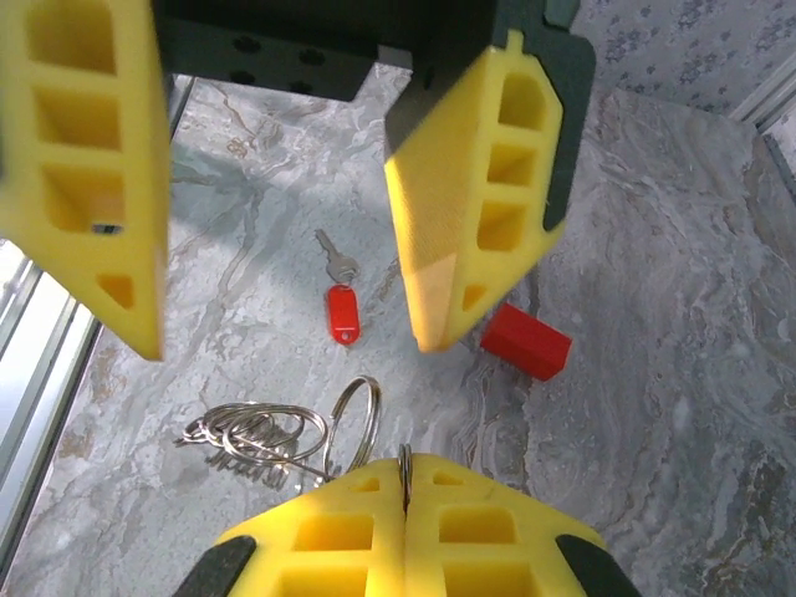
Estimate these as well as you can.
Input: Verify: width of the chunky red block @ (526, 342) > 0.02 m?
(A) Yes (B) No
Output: (A)
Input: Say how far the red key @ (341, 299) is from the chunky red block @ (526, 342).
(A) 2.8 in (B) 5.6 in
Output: (B)
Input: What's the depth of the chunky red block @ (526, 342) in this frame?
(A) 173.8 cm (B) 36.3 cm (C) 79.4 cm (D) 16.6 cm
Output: (B)
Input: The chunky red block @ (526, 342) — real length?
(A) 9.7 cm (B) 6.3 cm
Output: (B)
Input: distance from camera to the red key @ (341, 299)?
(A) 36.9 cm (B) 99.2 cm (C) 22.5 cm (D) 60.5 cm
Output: (A)
